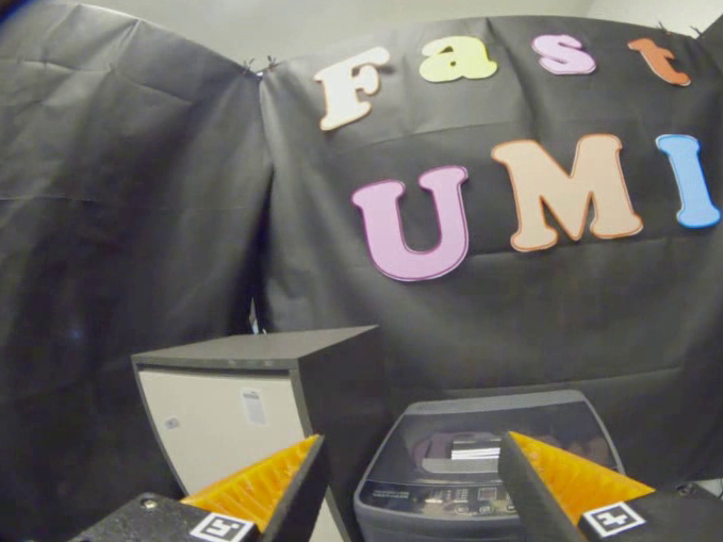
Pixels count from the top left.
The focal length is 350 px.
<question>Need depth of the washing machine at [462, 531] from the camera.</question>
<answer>Looking through the camera, the washing machine at [462, 531] is about 28 centimeters away.</answer>
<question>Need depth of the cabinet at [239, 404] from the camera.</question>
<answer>Looking through the camera, the cabinet at [239, 404] is about 42 centimeters away.</answer>
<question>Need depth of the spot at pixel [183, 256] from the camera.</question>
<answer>Looking through the camera, the spot at pixel [183, 256] is about 79 centimeters away.</answer>
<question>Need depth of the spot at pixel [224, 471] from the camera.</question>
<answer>Looking through the camera, the spot at pixel [224, 471] is about 45 centimeters away.</answer>
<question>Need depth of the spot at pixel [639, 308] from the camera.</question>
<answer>Looking through the camera, the spot at pixel [639, 308] is about 62 centimeters away.</answer>
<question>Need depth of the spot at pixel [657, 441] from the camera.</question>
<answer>Looking through the camera, the spot at pixel [657, 441] is about 54 centimeters away.</answer>
